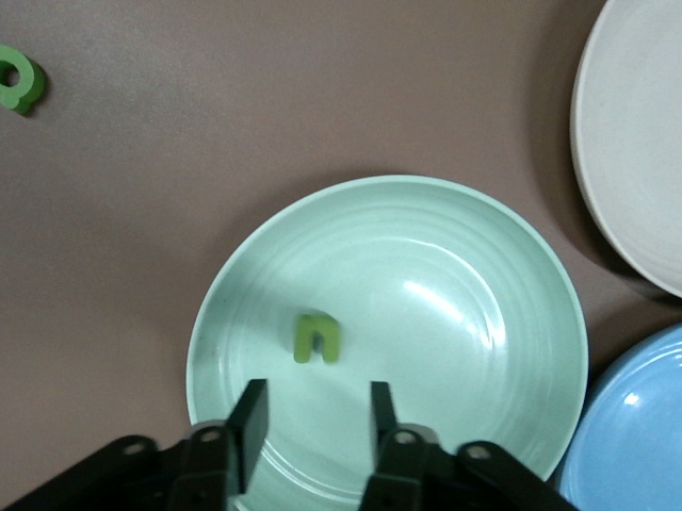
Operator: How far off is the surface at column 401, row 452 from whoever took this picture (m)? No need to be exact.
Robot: About 0.11m
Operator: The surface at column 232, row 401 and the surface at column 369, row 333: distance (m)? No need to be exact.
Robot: About 0.08m
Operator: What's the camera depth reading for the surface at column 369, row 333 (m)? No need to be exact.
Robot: About 0.22m
